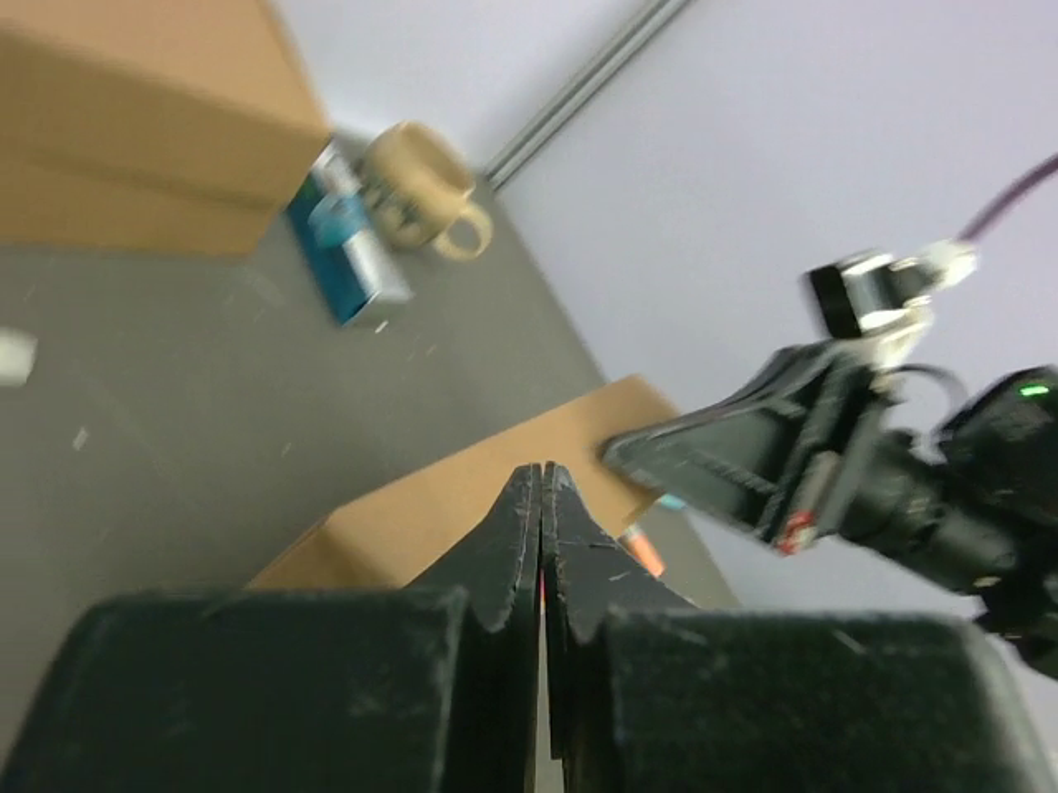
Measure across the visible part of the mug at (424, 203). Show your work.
Actual size: about 13.0 cm
Edge pixels: (390, 128), (450, 258)
Size in pixels = sqrt((450 - 390)^2 + (258 - 128)^2) = 143 px
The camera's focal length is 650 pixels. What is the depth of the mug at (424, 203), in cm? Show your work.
Distance = focal length * actual size / size in pixels = 650 * 13.0 / 143 = 59.1 cm
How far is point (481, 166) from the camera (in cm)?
91.3
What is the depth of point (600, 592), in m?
0.078
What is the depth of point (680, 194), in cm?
80.8
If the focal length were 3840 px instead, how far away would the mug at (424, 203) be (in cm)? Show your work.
Distance = focal length * actual size / size in pixels = 3840 * 13.0 / 143 = 349.1 cm
